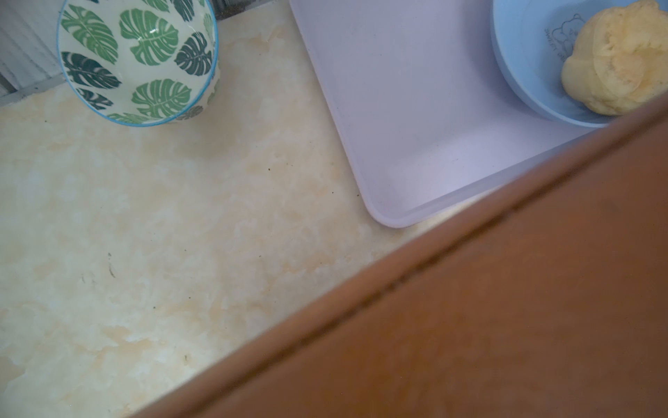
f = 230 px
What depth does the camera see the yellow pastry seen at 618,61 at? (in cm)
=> Roughly 20.0 centimetres.
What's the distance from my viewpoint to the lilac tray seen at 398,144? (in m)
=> Roughly 0.236 metres from the viewpoint.
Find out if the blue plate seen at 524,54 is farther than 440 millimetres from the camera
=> No.
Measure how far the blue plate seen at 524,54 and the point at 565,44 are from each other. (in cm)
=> I'd say 4.5 centimetres.
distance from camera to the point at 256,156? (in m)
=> 0.233 metres, roughly.
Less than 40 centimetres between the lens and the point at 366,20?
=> Yes.
